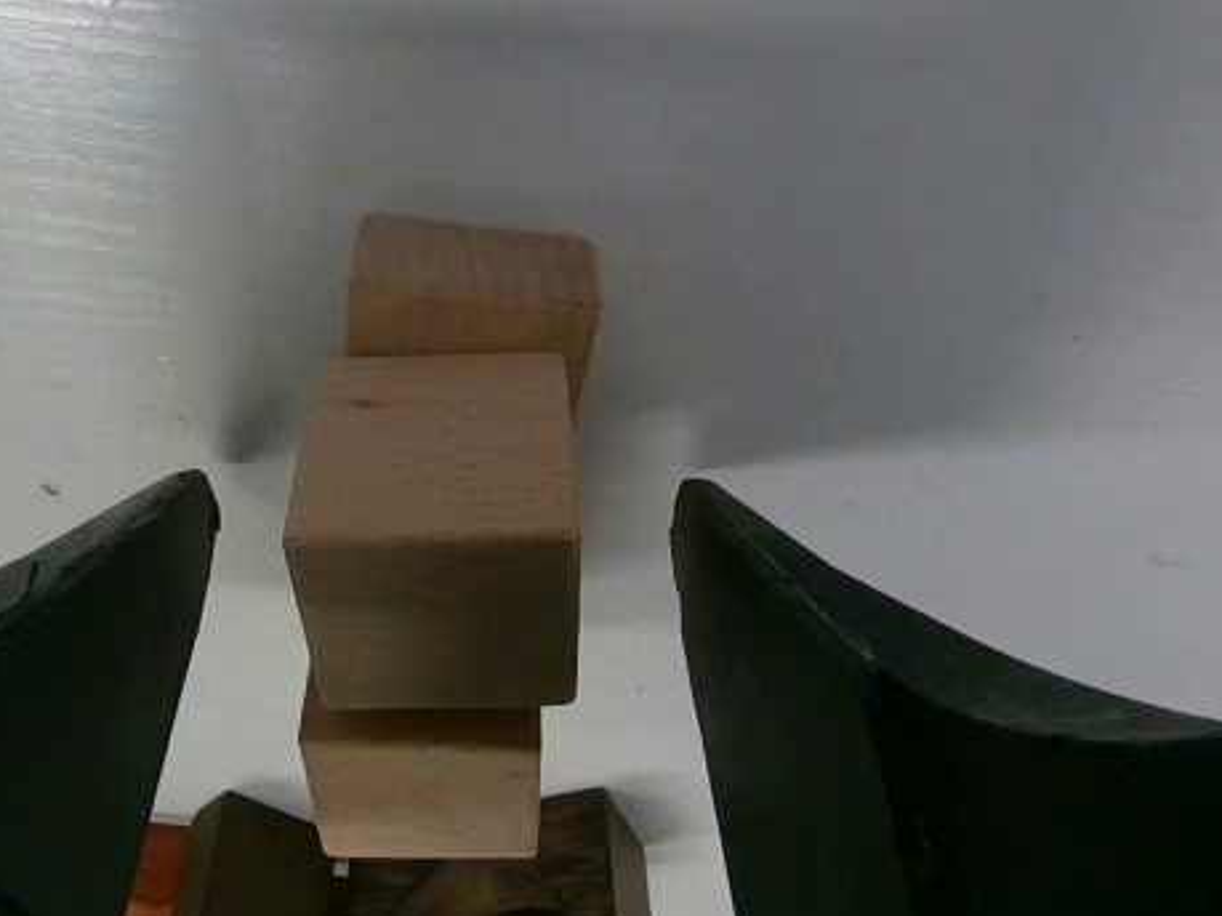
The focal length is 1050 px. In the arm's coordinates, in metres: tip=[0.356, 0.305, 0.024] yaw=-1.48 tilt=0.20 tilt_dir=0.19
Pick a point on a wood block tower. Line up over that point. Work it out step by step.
Wood block tower: at (429, 579)
Going straight down, the gripper lands at: (439, 502)
Offset right in the picture ≈ 0.001 m
Offset up in the picture ≈ 0.026 m (measured in the arm's xy plane; from this camera angle, the point appears below the landing spot)
Picture right, in the arm's axes = (cos(yaw), sin(yaw)) = (cos(-1.48), sin(-1.48)) = (0.091, -0.996)
Picture up, in the arm's axes = (-sin(yaw), cos(yaw)) = (0.996, 0.091)
Move = offset right · picture right + offset up · picture up = 0.001 · (0.091, -0.996) + 0.026 · (0.996, 0.091) = (0.026, 0.001) m
New position = tip + move = (0.356, 0.305) + (0.026, 0.001) = (0.382, 0.306) m
Length of the move = √(0.026² + 0.001²) = 0.026 m
Lined up to begin with (within 0.02 m)? 0.026 ≥ 0.02, so no
